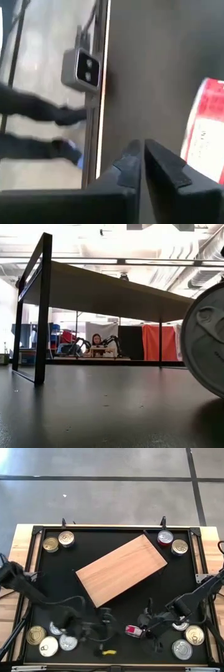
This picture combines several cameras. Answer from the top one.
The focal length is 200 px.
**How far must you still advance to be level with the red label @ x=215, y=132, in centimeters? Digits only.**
0.6

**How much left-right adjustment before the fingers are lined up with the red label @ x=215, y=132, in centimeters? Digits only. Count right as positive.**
+4.0

